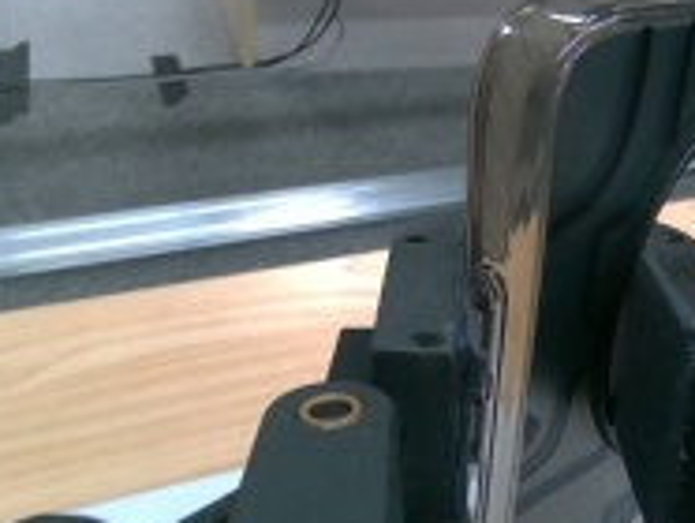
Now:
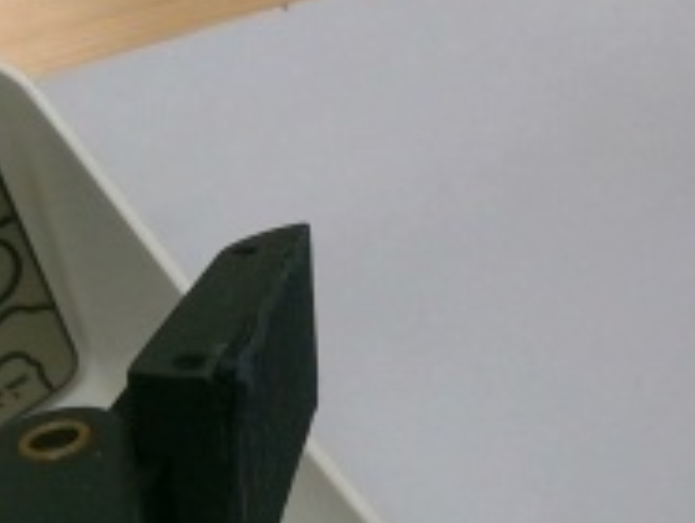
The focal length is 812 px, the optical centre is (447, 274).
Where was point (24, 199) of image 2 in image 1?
out of view
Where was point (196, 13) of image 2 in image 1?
out of view
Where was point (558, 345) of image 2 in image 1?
out of view
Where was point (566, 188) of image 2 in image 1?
out of view
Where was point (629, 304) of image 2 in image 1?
out of view
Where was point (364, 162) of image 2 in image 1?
out of view
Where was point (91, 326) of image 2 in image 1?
out of view
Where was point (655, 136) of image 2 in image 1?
out of view
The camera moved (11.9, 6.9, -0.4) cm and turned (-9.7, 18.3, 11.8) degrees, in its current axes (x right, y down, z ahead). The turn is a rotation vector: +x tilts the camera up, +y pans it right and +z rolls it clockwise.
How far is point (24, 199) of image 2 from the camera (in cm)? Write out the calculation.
Same point in image 1: out of view, so can't triangulate
Depth by eye: about 23.0 cm
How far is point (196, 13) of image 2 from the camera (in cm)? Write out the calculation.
Same point in image 1: out of view, so can't triangulate
Depth by eye: about 41.1 cm
